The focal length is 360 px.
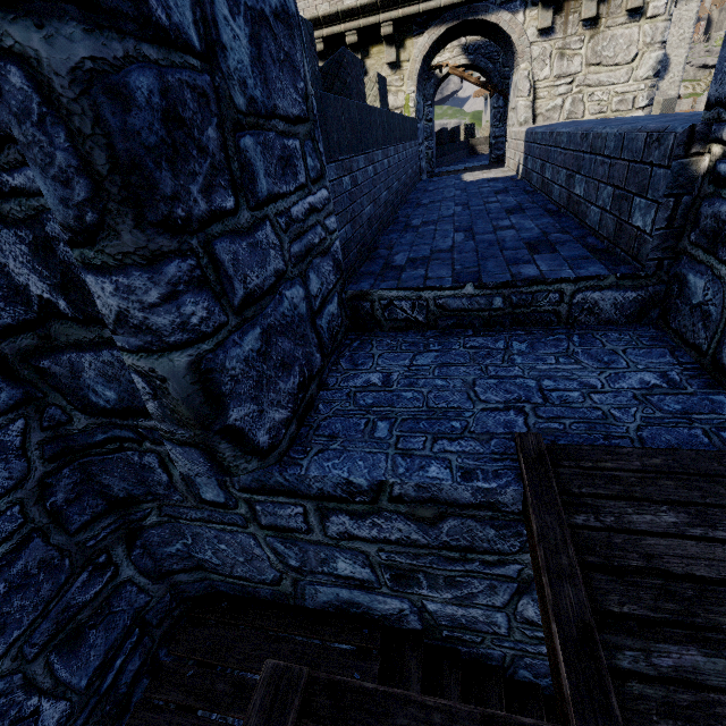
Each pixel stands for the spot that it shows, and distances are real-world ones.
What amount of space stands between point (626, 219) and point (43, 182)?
4111 mm

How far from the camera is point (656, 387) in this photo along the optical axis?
8.19 feet

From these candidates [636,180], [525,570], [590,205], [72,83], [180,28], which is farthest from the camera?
[590,205]

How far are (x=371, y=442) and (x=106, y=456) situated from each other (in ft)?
6.25

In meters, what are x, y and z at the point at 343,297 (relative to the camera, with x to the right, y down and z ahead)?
(-0.20, -0.65, 3.63)

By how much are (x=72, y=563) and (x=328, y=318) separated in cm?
265

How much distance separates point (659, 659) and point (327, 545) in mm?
1944

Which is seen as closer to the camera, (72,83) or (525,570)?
(72,83)

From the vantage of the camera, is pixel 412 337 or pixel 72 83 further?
pixel 412 337

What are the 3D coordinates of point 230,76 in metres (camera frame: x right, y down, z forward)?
(-0.68, -1.46, 1.85)

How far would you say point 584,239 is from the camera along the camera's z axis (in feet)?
13.3

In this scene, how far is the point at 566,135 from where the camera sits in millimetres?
5059

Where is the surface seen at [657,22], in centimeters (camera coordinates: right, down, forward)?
(727, -841, 896)

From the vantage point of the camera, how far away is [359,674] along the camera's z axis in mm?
2836

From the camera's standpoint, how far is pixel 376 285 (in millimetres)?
3701

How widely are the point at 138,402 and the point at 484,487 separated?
84.3 inches

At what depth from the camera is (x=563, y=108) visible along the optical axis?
1019 cm

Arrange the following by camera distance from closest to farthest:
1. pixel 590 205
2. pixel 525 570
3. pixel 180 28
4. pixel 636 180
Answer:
pixel 180 28 < pixel 525 570 < pixel 636 180 < pixel 590 205

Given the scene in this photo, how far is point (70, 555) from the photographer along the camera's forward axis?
2631 mm

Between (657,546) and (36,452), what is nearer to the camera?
(657,546)

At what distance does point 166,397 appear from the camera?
1781 mm

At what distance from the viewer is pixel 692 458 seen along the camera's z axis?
6.41ft

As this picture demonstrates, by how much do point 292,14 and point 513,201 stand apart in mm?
5027
